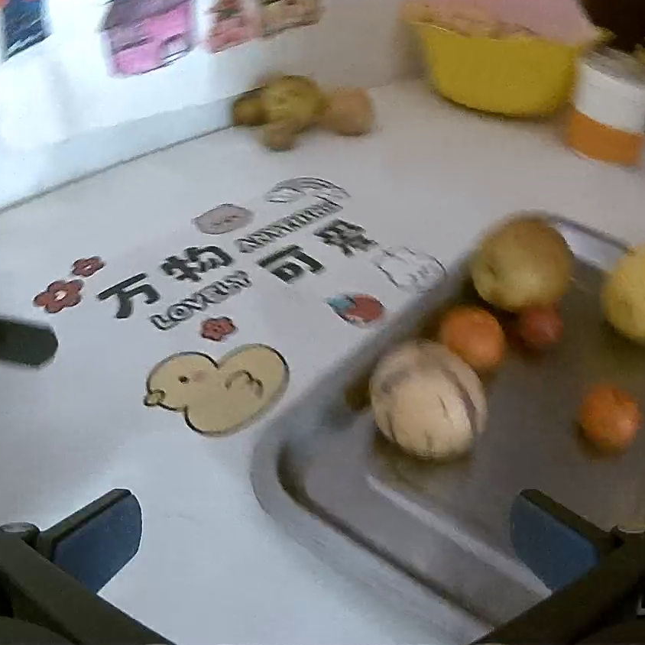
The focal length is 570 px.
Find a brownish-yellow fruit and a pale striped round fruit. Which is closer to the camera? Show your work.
Brownish-yellow fruit: pixel (522, 263), depth ≈ 29.7 cm
Pale striped round fruit: pixel (426, 400), depth ≈ 23.1 cm
Depths: 23.1 < 29.7
Closer to the camera: pale striped round fruit
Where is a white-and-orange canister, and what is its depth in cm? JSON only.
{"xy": [614, 110], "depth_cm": 44.6}
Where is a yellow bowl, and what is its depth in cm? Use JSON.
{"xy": [495, 60], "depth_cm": 47.4}
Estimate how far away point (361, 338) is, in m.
0.31
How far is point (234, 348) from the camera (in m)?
0.30
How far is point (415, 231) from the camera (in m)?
0.39
